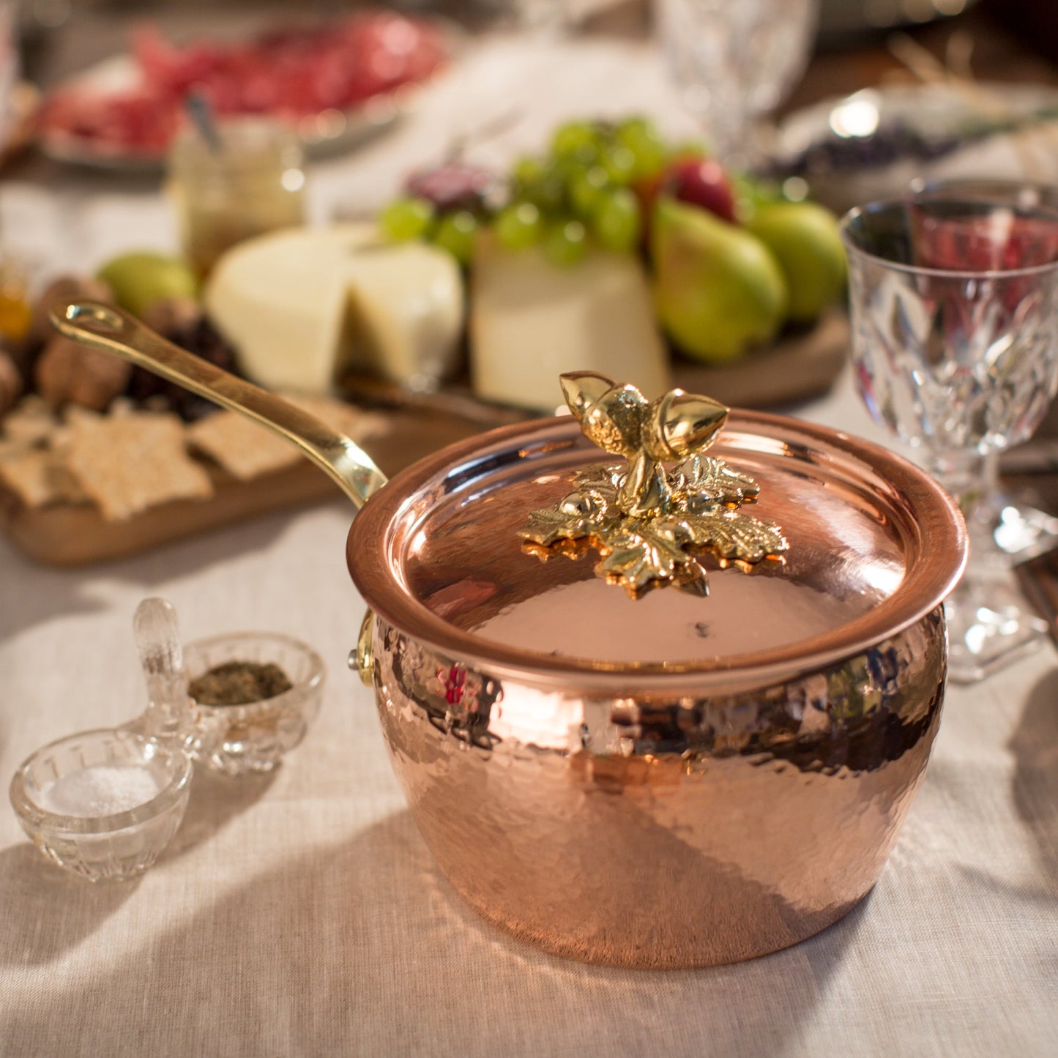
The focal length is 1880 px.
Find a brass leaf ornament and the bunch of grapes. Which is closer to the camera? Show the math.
Brass leaf ornament: at (652, 494), depth ≈ 56.8 cm
Bunch of grapes: at (542, 196), depth ≈ 94.9 cm
Compare the depths: 56.8 < 94.9
Answer: brass leaf ornament
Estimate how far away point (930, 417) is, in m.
0.707
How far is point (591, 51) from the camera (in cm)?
152.5
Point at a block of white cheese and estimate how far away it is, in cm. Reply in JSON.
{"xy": [337, 307], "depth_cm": 91.0}
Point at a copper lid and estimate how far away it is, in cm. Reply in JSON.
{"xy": [665, 632], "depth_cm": 52.8}
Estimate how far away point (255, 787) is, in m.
0.645
